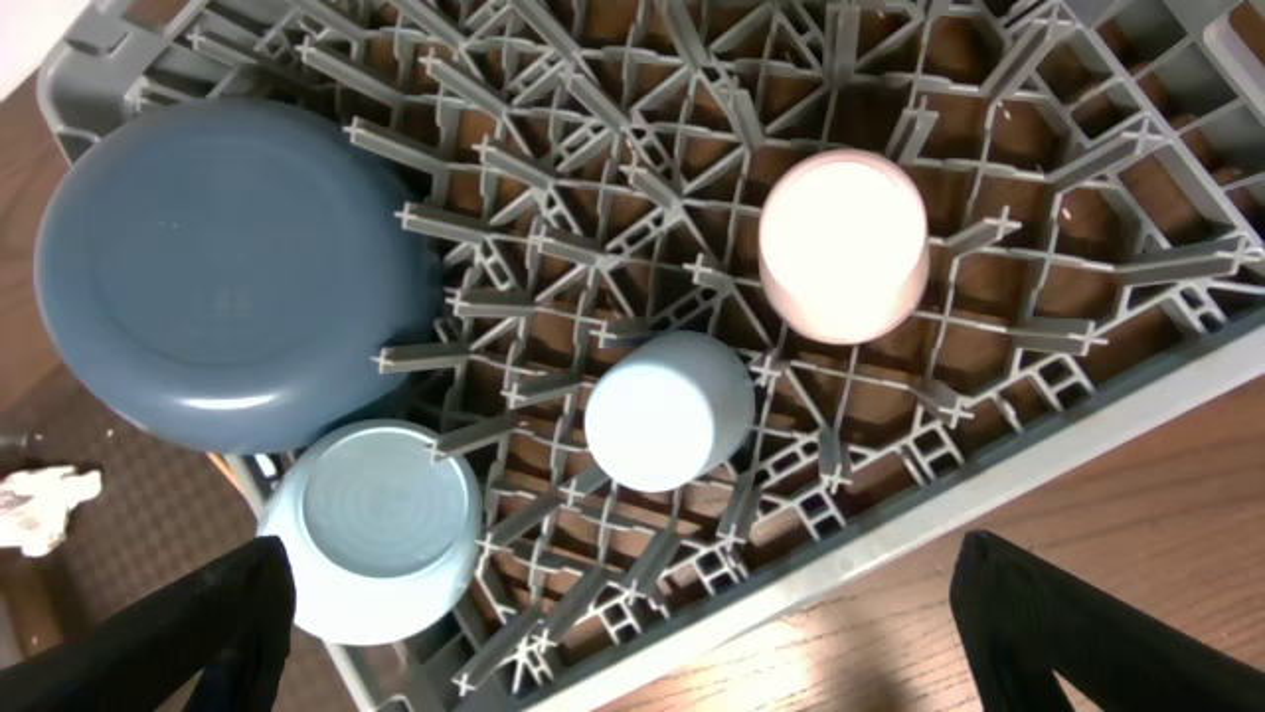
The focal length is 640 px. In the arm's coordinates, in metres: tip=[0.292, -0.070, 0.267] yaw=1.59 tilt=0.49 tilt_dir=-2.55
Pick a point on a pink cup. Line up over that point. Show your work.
Pink cup: at (844, 256)
Where the gripper would land: (764, 405)
Offset right in the image ≈ 0.036 m
Offset up in the image ≈ 0.065 m
Image right, in the arm's axes = (cos(yaw), sin(yaw)) = (cos(1.59), sin(1.59)) = (-0.019, 1.000)
Image up, in the arm's axes = (-sin(yaw), cos(yaw)) = (-1.000, -0.019)
Move = offset right · image right + offset up · image up = 0.036 · (-0.019, 1.000) + 0.065 · (-1.000, -0.019) = (-0.066, 0.035) m
New position = tip + move = (0.292, -0.070) + (-0.066, 0.035) = (0.226, -0.035) m
Length of the move = √((-0.066)² + 0.035²) = 0.075 m
Lined up to begin with (within 0.02 m)? 0.075 ≥ 0.02, so no
